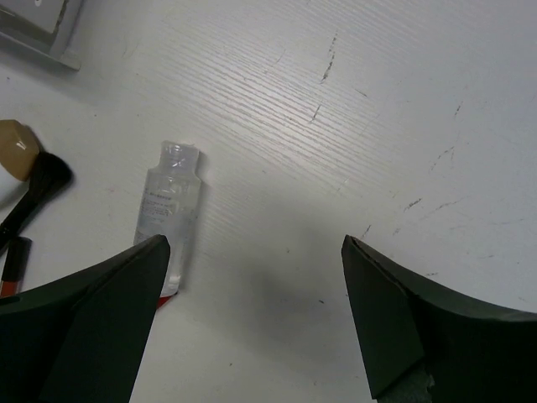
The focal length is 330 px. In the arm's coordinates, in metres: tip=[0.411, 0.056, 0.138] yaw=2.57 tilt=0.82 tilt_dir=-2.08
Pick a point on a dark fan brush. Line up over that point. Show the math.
Dark fan brush: at (51, 175)
Spot straight below the gripper: (271, 216)
Offset right in the picture ≈ -0.183 m
Offset up in the picture ≈ 0.032 m
Picture right, in the arm's axes = (cos(yaw), sin(yaw)) = (cos(2.57), sin(2.57)) = (-0.841, 0.541)
Picture up, in the arm's axes = (-sin(yaw), cos(yaw)) = (-0.541, -0.841)
Move = offset right * picture right + offset up * picture up = -0.183 * (-0.841, 0.541) + 0.032 * (-0.541, -0.841) = (0.137, -0.126) m
New position = tip + move = (0.411, 0.056) + (0.137, -0.126) = (0.548, -0.070) m
Length of the move = sqrt(0.137^2 + (-0.126)^2) = 0.186 m
Lined up before the move (within 0.02 m)? 0.186 >= 0.02, so no
